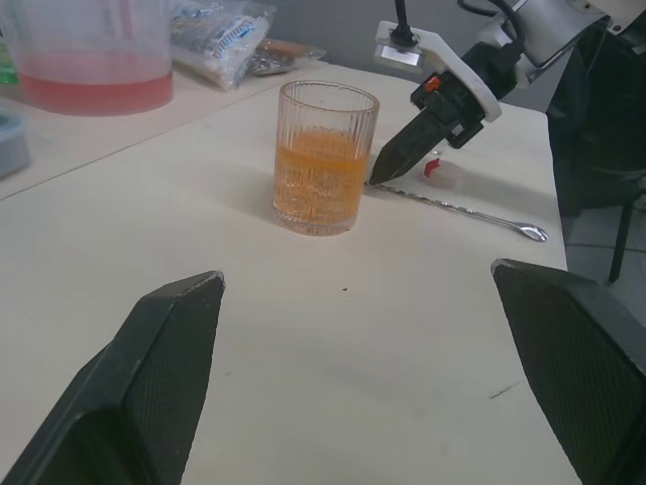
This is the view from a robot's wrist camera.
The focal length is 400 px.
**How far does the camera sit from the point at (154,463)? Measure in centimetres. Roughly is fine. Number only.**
6

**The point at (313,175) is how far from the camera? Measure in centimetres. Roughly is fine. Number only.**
27

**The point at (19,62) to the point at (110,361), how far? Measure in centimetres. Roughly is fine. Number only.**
47

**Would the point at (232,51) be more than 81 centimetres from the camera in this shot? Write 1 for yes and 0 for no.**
0

